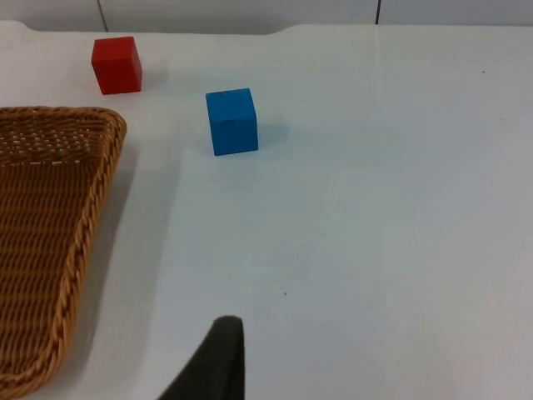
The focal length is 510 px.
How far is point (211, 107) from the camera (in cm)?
53.3
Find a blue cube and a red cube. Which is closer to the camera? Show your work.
Blue cube: at (231, 121), depth ≈ 52.5 cm
Red cube: at (115, 64), depth ≈ 61.3 cm
Comparison: 52.5 < 61.3
Closer to the camera: blue cube
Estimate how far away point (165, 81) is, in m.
0.660
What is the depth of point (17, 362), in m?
0.402
